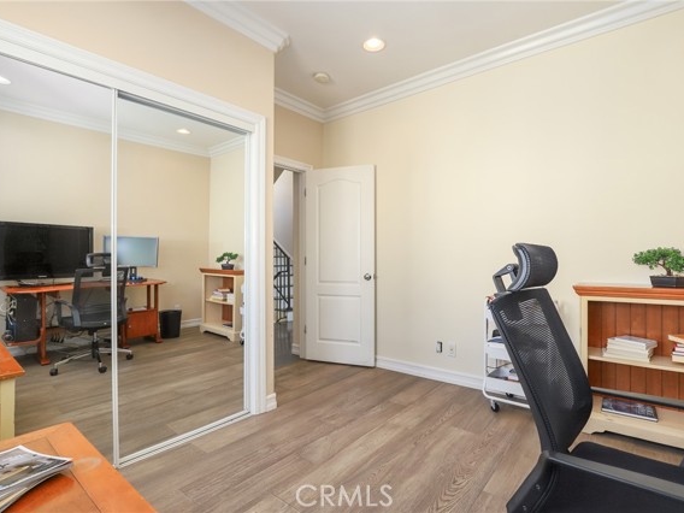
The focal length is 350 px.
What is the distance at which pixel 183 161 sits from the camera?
2.53m

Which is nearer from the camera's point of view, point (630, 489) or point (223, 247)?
point (630, 489)

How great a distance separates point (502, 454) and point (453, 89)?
3.07 m

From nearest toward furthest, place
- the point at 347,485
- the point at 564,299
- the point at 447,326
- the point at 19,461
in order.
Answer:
1. the point at 19,461
2. the point at 347,485
3. the point at 564,299
4. the point at 447,326

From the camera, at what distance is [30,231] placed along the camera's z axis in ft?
6.31

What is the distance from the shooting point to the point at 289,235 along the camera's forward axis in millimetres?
6670

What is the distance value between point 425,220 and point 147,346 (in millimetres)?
2606

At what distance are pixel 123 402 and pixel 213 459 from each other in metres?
0.67

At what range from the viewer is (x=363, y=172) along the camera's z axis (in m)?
3.86

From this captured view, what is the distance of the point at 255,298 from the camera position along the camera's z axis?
272 cm

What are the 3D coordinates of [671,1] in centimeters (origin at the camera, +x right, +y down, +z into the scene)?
(223, -173, 227)

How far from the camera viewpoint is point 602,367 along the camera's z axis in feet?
8.37

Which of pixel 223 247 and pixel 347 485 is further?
pixel 223 247

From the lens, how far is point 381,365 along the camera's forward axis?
12.6 feet

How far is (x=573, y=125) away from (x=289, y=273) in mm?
4664

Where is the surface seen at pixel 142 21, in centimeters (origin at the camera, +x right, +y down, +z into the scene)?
(-120, -142, 217)

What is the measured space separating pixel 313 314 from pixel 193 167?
213cm

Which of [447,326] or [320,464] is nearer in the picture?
[320,464]

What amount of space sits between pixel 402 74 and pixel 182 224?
8.19 ft

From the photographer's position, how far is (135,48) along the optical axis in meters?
2.14

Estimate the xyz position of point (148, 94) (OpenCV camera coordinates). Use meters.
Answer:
(-1.18, -0.99, 2.20)

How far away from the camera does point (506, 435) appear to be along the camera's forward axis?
2308 millimetres

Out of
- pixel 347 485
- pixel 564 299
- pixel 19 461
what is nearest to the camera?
pixel 19 461
